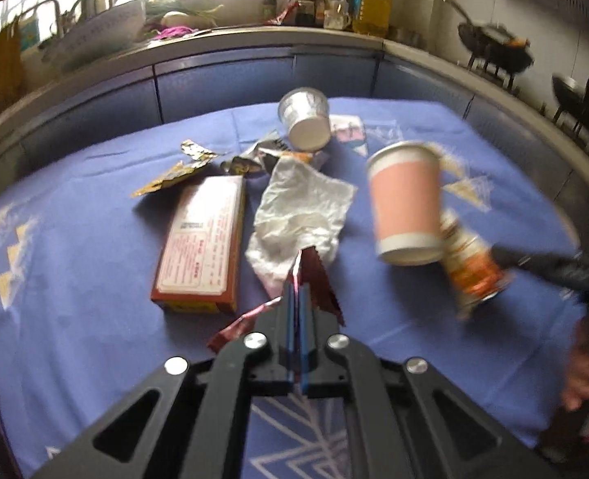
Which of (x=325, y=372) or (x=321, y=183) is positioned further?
(x=321, y=183)

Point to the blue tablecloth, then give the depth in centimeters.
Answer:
[87,261], 17.4 centimeters

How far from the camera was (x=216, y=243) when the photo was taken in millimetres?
171

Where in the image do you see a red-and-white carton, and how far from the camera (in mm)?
[203, 245], 170 mm

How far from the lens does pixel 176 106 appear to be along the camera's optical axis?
0.49 metres

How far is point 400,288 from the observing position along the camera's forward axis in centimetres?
18.8

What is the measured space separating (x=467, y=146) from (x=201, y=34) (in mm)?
645

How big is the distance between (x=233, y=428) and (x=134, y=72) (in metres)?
0.62

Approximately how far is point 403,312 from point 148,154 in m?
0.34

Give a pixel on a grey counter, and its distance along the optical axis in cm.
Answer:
[209,52], 44.5 cm

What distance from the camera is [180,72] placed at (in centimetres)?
44.1

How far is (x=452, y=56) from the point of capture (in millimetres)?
803

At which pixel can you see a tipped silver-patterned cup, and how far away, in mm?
[305, 118], 253 mm

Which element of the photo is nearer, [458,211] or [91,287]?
[91,287]

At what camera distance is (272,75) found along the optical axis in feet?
1.90

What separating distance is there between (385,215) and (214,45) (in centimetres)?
56.1

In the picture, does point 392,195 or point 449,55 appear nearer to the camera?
point 392,195

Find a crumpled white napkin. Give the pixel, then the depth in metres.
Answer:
(303, 208), 0.211 metres

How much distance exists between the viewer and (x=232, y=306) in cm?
15.3

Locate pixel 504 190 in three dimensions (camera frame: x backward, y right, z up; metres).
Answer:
(-0.281, 0.321, 0.072)

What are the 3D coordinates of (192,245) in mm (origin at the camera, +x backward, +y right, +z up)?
(-169, -72, -5)

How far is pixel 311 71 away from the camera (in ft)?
2.06

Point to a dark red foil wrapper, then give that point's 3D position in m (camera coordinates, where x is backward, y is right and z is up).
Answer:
(322, 289), at (-0.131, 0.015, -0.027)
